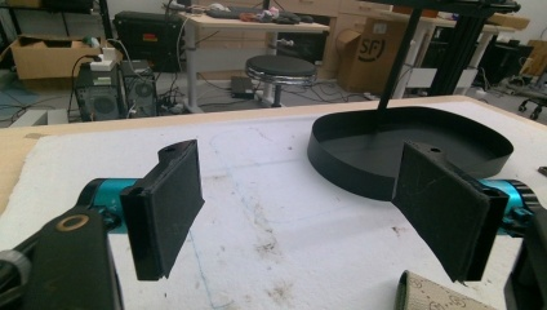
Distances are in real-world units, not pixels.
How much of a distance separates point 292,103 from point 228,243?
2096mm

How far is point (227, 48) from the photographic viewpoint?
2.023 m

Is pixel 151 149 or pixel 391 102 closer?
pixel 151 149

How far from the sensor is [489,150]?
0.402m

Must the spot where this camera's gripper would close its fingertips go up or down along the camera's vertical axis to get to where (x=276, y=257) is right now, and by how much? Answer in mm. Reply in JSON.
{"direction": "down", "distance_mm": 71}

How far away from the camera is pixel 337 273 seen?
0.681 ft

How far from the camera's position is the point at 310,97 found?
245.0 cm

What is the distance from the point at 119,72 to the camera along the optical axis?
1.458 m

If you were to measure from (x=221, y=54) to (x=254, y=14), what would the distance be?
17.65 inches

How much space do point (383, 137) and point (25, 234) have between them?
41.3cm

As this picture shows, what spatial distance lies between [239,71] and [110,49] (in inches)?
43.66

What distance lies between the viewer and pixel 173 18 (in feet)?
7.481

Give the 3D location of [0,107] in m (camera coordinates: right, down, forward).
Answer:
(-1.702, -0.294, 1.735)

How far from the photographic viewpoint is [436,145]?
1.372 feet

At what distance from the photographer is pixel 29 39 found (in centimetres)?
208.3

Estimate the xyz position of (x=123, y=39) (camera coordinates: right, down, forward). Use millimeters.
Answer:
(-1245, -957, 2299)

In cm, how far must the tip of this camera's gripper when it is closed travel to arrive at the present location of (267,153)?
23.2

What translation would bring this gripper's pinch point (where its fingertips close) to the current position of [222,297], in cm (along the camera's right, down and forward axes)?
(-4.3, 8.6, 6.9)

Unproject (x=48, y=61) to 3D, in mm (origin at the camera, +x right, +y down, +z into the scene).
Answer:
(-1636, -680, 2016)

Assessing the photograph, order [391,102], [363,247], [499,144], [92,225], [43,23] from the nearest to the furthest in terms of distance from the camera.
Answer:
[92,225] → [363,247] → [499,144] → [391,102] → [43,23]

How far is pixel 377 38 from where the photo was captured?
8.089ft

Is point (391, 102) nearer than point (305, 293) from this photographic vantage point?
No

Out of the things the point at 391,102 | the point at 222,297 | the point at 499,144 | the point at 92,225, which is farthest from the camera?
the point at 391,102

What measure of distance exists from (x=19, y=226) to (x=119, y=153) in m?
0.116

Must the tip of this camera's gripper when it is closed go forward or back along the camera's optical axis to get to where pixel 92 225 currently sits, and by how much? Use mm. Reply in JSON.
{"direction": "back", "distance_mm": 53}

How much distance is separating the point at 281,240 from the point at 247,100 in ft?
6.704
